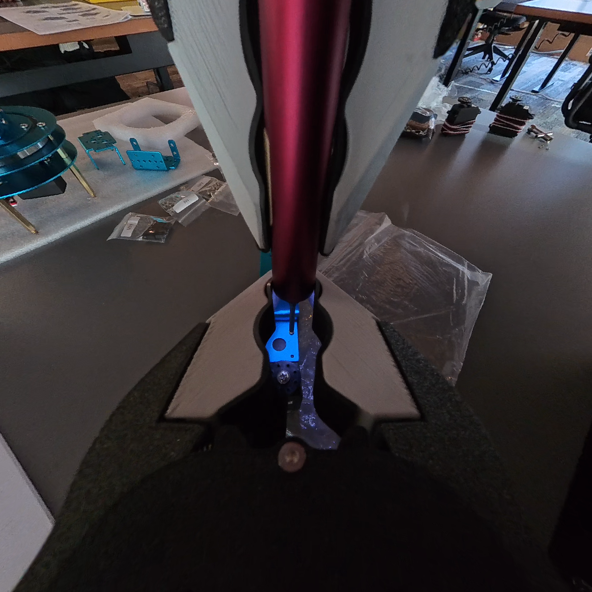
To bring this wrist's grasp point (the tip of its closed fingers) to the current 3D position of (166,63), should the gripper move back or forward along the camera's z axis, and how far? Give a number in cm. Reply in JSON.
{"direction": "forward", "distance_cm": 80.3}

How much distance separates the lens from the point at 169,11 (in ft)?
0.199

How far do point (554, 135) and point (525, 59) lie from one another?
2.127 m

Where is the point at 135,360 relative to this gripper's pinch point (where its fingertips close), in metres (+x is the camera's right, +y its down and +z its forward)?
(-0.122, 0.063, 0.036)

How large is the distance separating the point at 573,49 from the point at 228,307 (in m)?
6.125

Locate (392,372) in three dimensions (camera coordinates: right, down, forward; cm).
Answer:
(2.9, 2.3, 7.5)

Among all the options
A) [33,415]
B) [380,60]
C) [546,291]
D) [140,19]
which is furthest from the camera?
[140,19]

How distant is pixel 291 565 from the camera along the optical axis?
39mm

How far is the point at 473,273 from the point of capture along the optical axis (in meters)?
0.247

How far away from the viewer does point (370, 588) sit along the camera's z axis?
1.45 inches

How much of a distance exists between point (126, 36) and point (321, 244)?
1.289 m

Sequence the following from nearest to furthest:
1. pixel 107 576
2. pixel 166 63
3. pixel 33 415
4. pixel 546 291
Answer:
pixel 107 576, pixel 33 415, pixel 546 291, pixel 166 63

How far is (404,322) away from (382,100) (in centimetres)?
17.8

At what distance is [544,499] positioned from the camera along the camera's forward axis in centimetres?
14.9

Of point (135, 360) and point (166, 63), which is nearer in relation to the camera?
point (135, 360)

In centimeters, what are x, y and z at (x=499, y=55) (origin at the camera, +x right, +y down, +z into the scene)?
(262.0, -309.7, 320.0)

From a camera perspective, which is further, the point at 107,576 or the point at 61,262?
the point at 61,262

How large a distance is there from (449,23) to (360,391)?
0.309ft

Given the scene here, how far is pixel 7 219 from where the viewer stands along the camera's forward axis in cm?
26.4

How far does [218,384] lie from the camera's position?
0.071 metres

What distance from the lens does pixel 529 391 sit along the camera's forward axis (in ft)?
0.604

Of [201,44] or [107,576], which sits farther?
[201,44]

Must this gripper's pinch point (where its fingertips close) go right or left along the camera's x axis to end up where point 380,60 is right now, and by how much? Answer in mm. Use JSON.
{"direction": "right", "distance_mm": 22}

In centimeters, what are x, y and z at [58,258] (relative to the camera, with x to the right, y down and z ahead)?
(-23.3, -3.6, 24.3)

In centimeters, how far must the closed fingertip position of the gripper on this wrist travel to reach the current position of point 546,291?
25.4

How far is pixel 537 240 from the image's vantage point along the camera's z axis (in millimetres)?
276

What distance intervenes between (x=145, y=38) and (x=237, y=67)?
1283 millimetres
